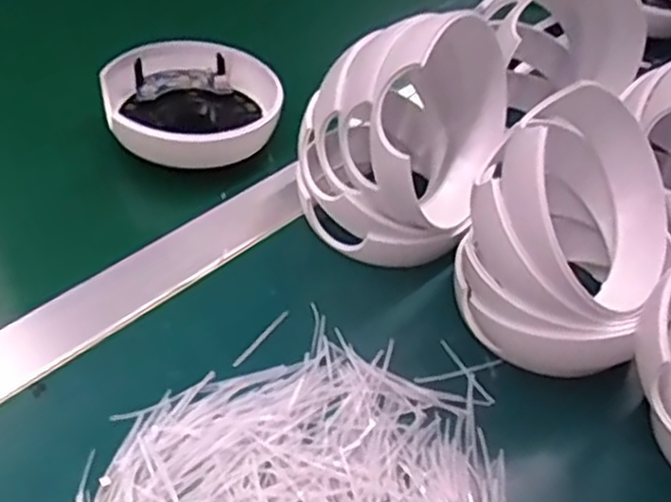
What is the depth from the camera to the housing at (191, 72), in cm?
51.2
